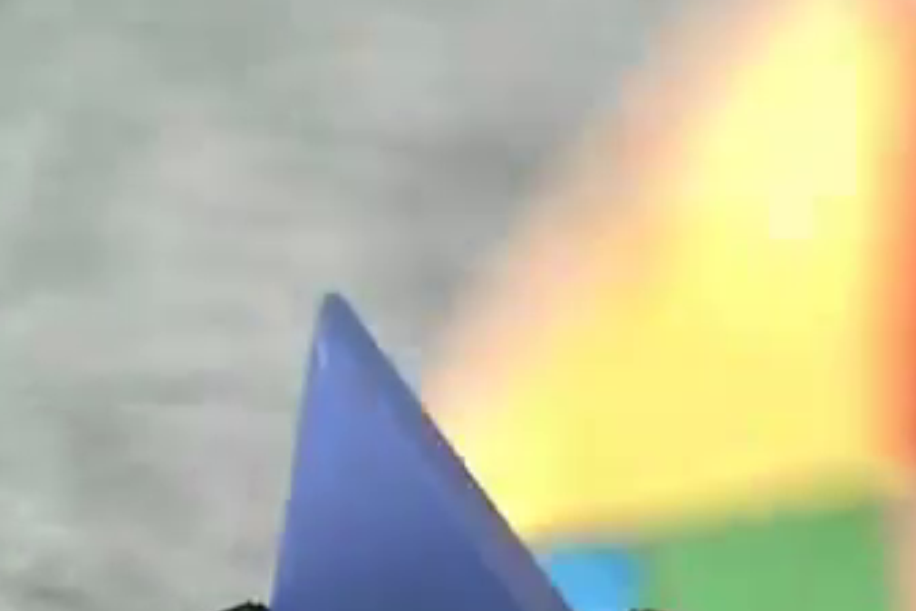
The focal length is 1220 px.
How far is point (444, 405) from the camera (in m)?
0.175
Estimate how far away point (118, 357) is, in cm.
17.1
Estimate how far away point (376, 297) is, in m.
0.168
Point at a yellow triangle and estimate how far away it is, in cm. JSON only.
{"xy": [727, 376], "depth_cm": 16.5}
